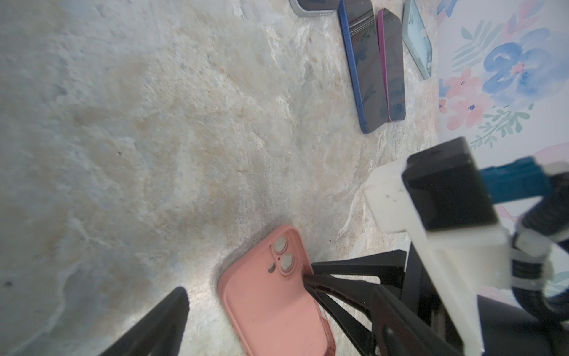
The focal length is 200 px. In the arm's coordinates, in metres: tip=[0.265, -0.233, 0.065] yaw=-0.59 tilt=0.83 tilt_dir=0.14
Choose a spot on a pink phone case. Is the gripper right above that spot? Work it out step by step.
Pink phone case: pixel (281, 325)
Where the gripper would land: (227, 266)
Gap right in the image: about 0.051 m
Gap up in the image: about -0.057 m
Image right, in the arm's axes = (cos(yaw), sin(yaw)) = (cos(-0.59), sin(-0.59)) = (0.831, -0.556)
Image up, in the arm's axes = (-sin(yaw), cos(yaw)) = (0.556, 0.831)
Move = gap right * image right + gap up * image up = 0.051 * (0.831, -0.556) + (-0.057) * (0.556, 0.831) = (0.011, -0.076) m
New position = tip + move = (0.265, -0.233) + (0.011, -0.076) = (0.276, -0.309) m
Length of the move = sqrt(0.011^2 + (-0.076)^2) = 0.077 m
Lined up (within 0.02 m)? 0.077 >= 0.02, so no
